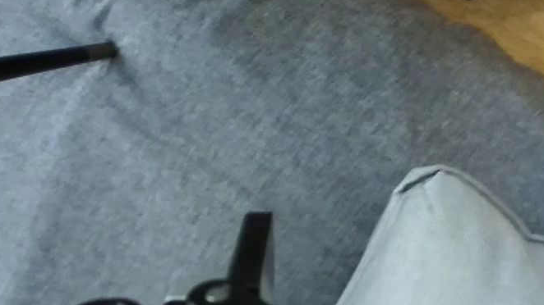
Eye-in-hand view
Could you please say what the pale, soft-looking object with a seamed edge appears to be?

It appears to be the corner of a pillow or cushion.

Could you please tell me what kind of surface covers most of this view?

A grey, felt-like fabric

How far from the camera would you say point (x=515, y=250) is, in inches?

16.0

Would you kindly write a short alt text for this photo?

A wrist-camera view of grey fabric with a pale cushion-like item at the lower right and a dark rod at the upper left.

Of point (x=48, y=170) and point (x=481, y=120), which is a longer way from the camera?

point (x=48, y=170)

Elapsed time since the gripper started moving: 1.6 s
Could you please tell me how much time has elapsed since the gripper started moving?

The elapsed time is 1.6 s.

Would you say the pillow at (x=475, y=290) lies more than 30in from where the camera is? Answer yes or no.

No.

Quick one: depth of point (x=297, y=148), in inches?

21.3

